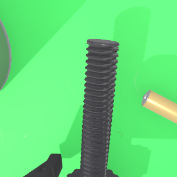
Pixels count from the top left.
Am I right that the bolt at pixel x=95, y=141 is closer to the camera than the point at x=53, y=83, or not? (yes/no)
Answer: yes
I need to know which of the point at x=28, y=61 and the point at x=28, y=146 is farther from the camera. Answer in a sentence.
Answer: The point at x=28, y=146 is the more distant one.
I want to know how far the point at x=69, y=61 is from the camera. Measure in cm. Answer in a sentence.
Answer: I'd say 12.0 centimetres.
